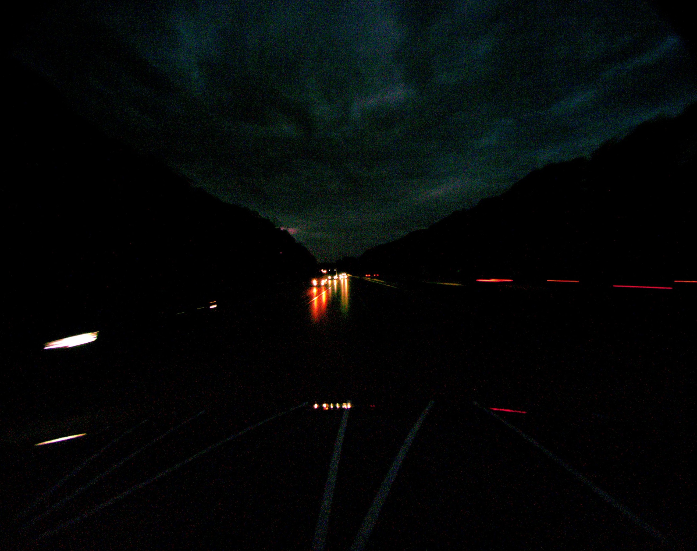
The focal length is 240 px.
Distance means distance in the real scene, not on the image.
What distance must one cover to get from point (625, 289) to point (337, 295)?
1805cm

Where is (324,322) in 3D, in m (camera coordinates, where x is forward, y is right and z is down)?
(8.70, -0.88, 1.57)

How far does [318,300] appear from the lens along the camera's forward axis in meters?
16.6

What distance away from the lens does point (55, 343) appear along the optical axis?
12.1 feet

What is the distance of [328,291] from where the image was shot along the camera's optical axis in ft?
80.0

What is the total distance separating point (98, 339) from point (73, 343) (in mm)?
265

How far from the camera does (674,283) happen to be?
12.9 metres

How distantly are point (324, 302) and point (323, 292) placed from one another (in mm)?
8101

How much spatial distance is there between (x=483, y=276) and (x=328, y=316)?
1625 inches

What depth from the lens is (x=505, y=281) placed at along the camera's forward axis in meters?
19.9

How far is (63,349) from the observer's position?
11.9 feet

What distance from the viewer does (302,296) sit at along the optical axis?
19.8 m

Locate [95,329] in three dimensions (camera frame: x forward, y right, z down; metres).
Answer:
(4.08, -4.24, 0.85)

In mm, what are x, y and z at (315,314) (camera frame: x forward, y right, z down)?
(10560, -1499, 1555)

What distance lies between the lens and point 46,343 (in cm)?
369

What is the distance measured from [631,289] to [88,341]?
23.0 meters

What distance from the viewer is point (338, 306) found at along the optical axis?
13.0 m
